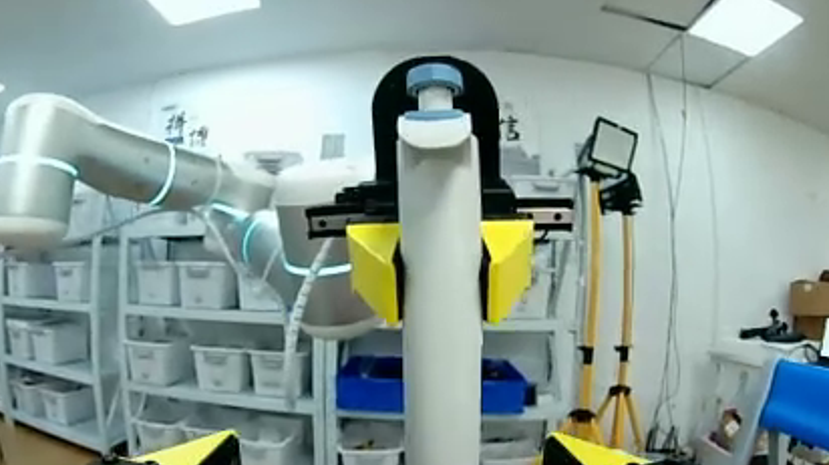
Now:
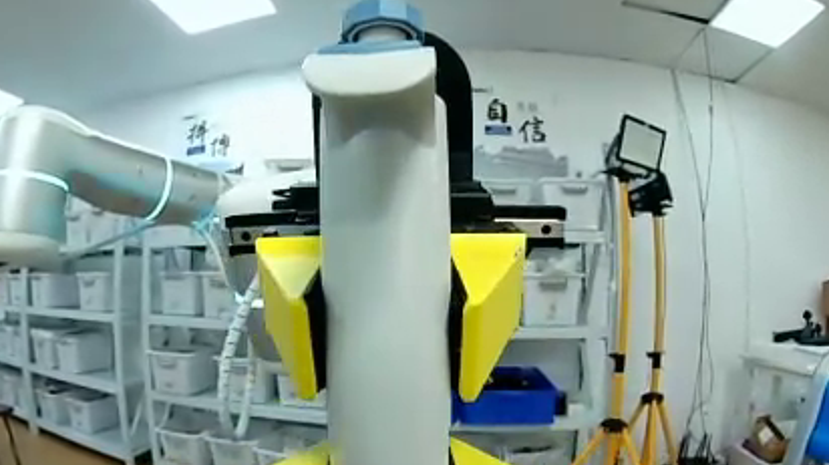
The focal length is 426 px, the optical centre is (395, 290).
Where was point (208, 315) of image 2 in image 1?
[184, 305]
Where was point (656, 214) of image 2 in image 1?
[626, 213]
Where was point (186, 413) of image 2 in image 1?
[161, 403]
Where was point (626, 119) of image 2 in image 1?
[600, 121]
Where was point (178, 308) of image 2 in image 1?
[154, 299]
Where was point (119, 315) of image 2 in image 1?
[96, 305]
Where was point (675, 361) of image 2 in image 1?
[642, 355]
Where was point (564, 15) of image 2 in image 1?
[543, 18]
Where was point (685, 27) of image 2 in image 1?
[662, 33]
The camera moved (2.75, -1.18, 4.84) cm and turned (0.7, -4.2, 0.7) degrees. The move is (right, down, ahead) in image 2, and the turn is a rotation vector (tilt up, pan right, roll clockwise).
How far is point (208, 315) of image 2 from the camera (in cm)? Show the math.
In image 1: (184, 305)
Lens distortion: too large to triangulate
Estimated depth: about 201.1 cm
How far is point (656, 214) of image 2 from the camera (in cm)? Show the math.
In image 1: (626, 213)
Lens distortion: too large to triangulate
Estimated depth: about 175.0 cm
